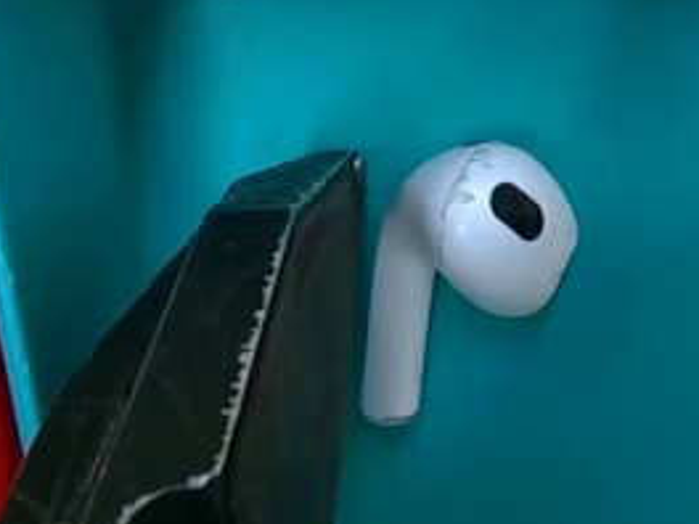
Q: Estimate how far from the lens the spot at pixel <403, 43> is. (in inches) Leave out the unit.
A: 4.1
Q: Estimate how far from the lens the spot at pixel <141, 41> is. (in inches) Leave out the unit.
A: 4.1
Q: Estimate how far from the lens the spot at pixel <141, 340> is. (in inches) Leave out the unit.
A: 2.8
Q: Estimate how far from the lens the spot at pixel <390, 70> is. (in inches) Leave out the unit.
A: 4.1
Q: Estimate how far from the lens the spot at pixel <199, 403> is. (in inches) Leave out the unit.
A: 2.6
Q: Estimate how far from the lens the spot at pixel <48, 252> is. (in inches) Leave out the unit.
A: 3.7
